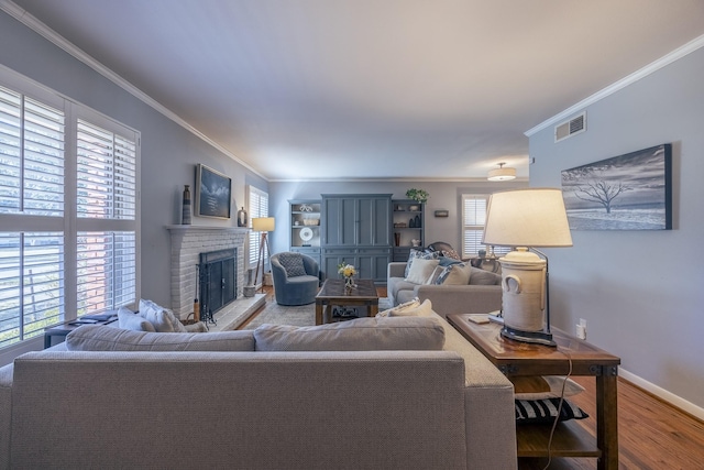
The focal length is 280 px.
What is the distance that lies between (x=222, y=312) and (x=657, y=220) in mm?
4483

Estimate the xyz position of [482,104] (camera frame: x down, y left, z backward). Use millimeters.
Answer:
(-1258, -1253, -2719)

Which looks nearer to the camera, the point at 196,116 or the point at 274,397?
the point at 274,397

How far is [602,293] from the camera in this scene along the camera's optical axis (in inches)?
101

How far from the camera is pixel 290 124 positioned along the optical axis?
3.20 metres

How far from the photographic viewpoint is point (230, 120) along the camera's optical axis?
3.12 meters

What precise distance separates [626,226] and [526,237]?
5.59ft

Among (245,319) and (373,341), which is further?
(245,319)

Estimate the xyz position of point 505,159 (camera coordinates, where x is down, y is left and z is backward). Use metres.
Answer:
(-1.30, -2.62, -4.83)

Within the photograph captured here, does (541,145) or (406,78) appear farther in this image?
(541,145)

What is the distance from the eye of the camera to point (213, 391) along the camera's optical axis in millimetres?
1046

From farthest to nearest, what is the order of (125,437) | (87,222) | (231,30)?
(87,222), (231,30), (125,437)

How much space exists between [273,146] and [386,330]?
3.53 m

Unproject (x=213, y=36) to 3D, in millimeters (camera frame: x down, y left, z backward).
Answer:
(-1225, 854, -1751)

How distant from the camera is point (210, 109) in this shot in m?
2.84

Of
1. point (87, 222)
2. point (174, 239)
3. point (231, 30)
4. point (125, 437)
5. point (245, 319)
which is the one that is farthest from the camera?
point (245, 319)

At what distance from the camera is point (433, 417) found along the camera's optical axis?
3.48 ft

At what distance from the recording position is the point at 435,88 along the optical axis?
2.40 m

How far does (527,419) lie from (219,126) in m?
3.75

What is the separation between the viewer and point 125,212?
2.40 metres

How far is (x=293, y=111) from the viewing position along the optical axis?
285 centimetres

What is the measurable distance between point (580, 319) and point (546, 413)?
1925 mm

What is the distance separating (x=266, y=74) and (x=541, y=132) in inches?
123
